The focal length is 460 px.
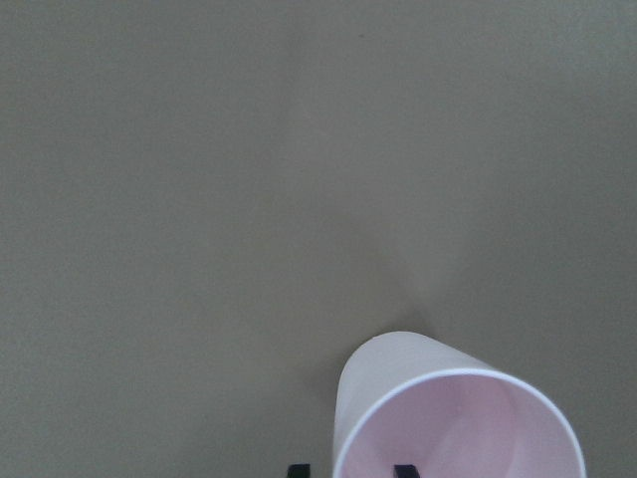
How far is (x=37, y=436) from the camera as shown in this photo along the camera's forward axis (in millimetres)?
213

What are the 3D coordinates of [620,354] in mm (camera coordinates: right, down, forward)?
(143, 53, 219)

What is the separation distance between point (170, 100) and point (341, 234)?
95mm

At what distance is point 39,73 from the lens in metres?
0.199

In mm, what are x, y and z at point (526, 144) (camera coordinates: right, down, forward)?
(93, -44, 209)

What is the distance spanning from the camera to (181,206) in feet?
0.676

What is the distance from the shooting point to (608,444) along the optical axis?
223mm

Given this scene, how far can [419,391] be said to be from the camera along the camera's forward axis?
21.6cm

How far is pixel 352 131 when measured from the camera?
0.206 meters

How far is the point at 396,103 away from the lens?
20.5 centimetres

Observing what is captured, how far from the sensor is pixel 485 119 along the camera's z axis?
0.207m

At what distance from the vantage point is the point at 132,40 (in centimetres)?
19.9

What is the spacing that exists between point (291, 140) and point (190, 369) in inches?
4.48

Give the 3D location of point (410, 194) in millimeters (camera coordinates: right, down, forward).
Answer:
(41, -21, 209)

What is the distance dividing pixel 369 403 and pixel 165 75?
158 millimetres

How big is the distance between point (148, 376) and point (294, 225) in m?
0.096

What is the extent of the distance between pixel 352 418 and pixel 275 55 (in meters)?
0.151

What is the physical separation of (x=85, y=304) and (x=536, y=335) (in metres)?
0.208
